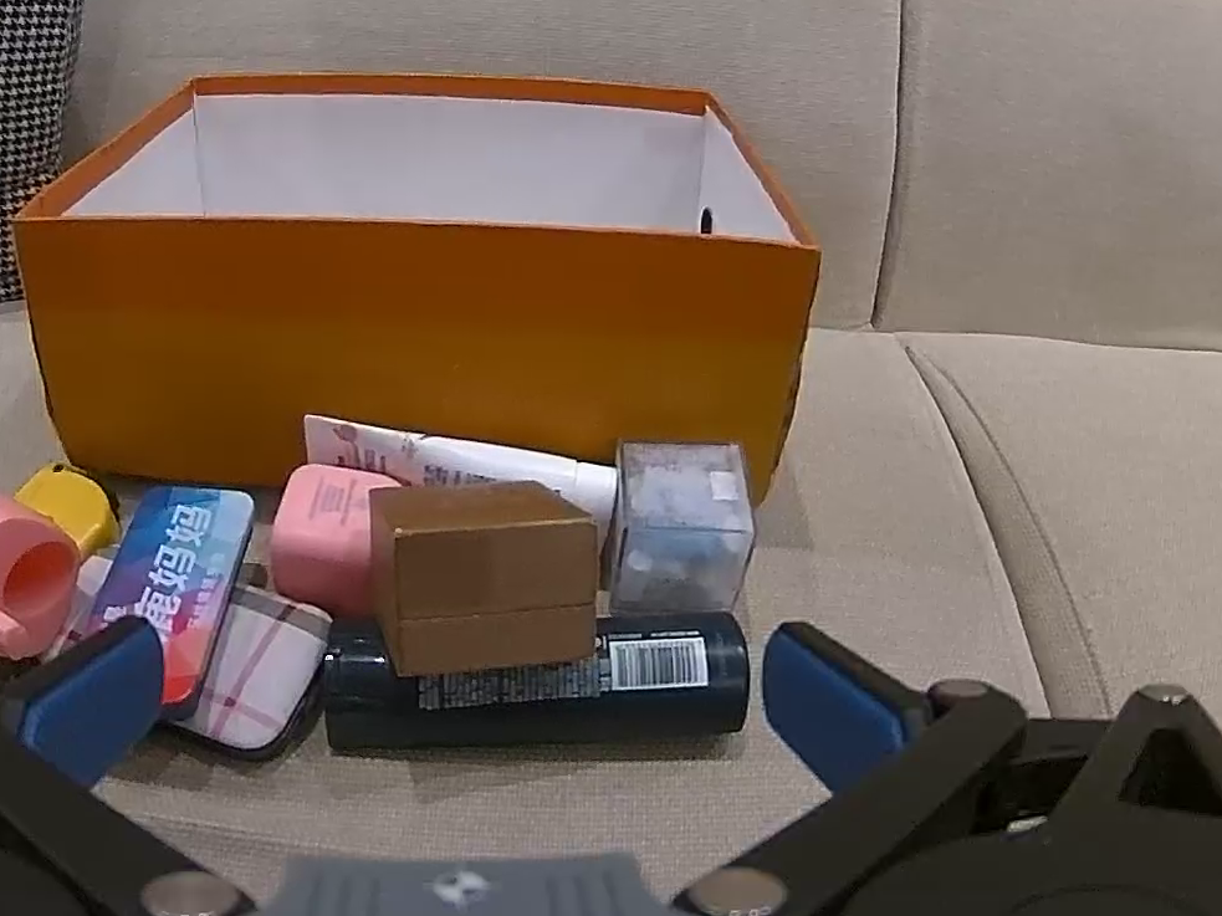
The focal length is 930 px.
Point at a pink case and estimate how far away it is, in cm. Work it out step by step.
Position in the image: (322, 552)
Edges: (312, 603), (350, 469)
Apparent span = sqrt((350 - 312)**2 + (603 - 469)**2) = 139 px
True span ~ 4.8 cm
Distance = focal length * true span / apparent span = 930 * 4.8 / 139 = 32.1 cm
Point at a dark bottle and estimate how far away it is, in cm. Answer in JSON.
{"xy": [546, 682], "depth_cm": 27.5}
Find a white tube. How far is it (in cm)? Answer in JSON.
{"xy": [471, 459], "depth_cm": 31.9}
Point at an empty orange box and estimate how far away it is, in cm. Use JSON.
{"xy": [415, 347], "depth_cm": 31.7}
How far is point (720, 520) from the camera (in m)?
0.30
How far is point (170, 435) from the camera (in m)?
0.34
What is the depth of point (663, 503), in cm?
31.1
